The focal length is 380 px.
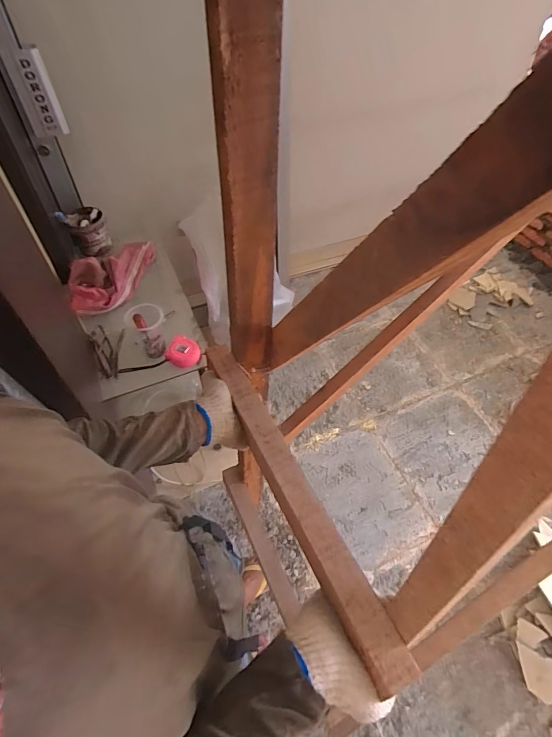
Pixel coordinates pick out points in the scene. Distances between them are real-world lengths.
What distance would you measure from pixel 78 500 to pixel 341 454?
145.5 cm

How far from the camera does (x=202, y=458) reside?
5.134 ft

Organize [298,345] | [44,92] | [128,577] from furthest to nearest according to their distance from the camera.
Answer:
[44,92] → [298,345] → [128,577]

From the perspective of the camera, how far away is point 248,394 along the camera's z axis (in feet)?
1.870

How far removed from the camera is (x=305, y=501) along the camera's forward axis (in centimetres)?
45.6

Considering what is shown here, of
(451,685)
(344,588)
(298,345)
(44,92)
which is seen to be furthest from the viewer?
(451,685)

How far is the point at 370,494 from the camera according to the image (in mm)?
1505

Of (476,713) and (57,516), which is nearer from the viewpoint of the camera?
(57,516)

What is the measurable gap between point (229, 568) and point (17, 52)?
53.13 inches

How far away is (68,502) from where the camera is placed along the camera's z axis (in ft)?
0.771

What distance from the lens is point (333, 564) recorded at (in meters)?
0.414

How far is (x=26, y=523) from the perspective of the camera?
0.680 ft

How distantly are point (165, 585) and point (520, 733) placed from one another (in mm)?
1419

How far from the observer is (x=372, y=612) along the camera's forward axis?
389 mm

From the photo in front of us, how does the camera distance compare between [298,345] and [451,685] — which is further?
[451,685]

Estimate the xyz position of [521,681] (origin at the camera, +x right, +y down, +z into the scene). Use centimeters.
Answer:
(74.8, 94.8, 118.7)

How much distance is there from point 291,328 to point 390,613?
13.01 inches

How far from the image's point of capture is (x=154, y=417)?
1.618 feet

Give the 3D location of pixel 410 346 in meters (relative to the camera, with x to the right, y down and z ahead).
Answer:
(0.702, -0.117, 1.969)

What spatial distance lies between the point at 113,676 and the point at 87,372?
0.981 metres

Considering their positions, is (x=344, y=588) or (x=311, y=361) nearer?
(x=344, y=588)

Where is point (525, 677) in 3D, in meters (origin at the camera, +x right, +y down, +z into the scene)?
(0.758, 0.935, 1.186)

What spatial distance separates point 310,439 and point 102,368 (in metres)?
0.913
